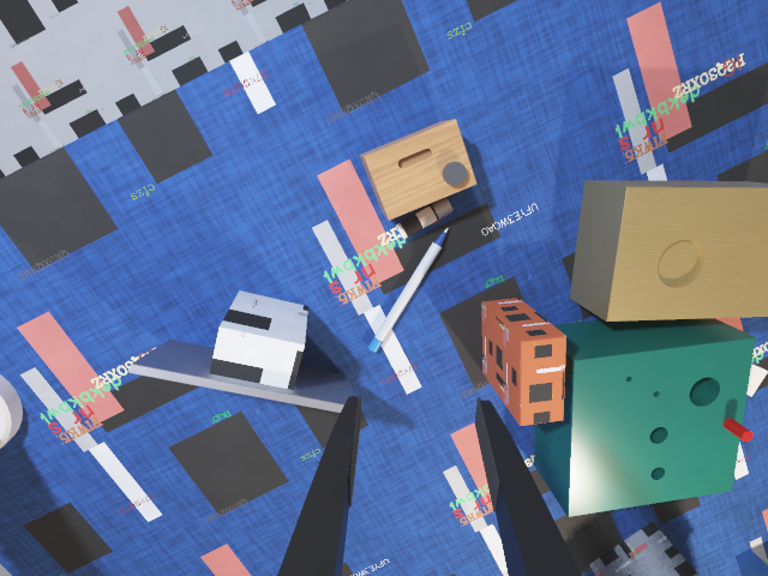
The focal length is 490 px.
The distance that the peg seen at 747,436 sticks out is 0.02 metres.
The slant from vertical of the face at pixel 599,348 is 0°.
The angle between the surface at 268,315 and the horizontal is 90°.
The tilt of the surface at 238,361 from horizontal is 0°.
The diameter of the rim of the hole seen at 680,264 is 0.04 metres.
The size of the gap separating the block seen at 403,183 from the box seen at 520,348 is 0.11 metres.
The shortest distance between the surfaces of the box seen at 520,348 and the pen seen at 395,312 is 0.06 metres.
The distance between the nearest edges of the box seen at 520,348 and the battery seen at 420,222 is 0.09 metres.
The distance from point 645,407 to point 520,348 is 0.15 metres.
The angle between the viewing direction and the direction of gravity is 18°.
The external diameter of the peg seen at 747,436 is 0.01 metres.
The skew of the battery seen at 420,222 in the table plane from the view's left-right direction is 29°.
